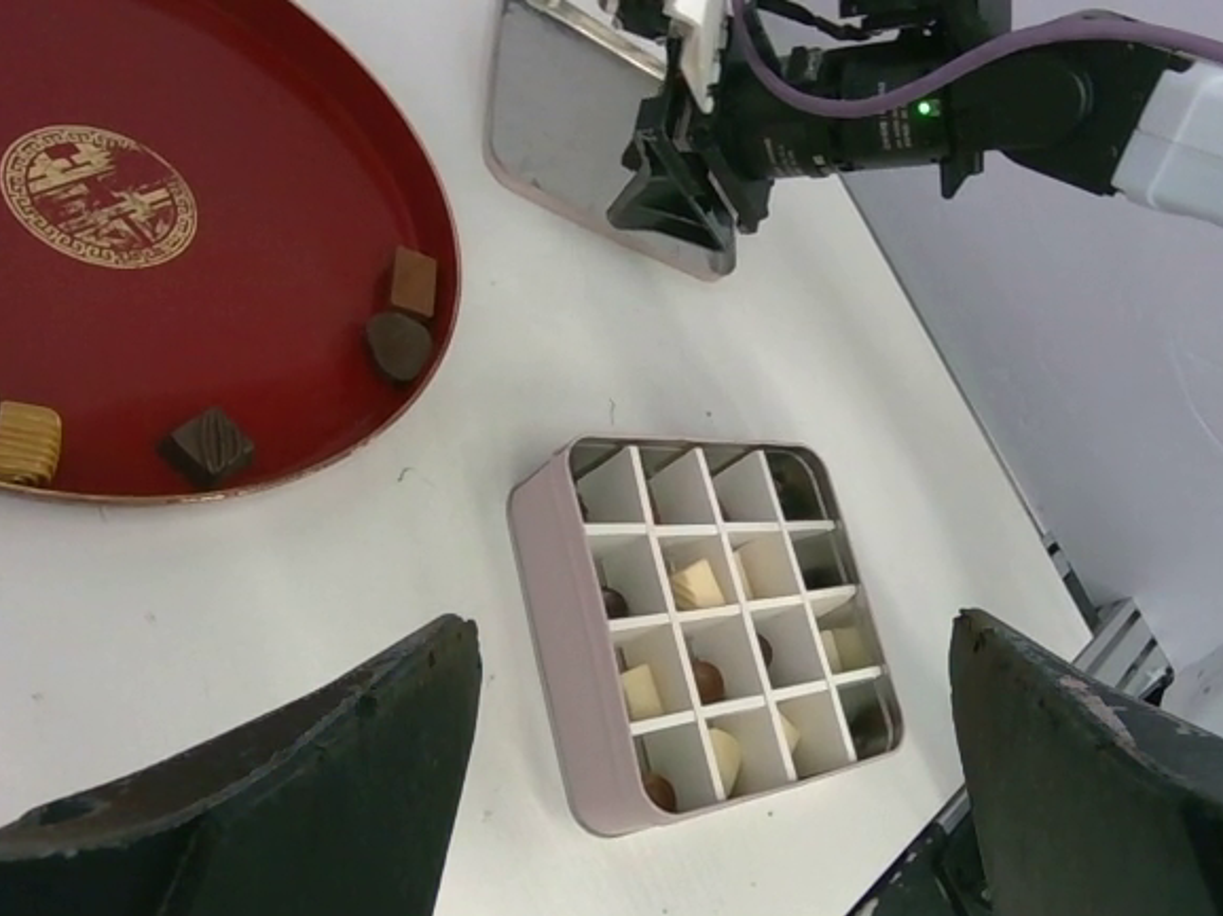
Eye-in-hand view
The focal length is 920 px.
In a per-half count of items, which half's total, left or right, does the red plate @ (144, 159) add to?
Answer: Left
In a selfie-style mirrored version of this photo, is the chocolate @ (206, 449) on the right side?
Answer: Yes
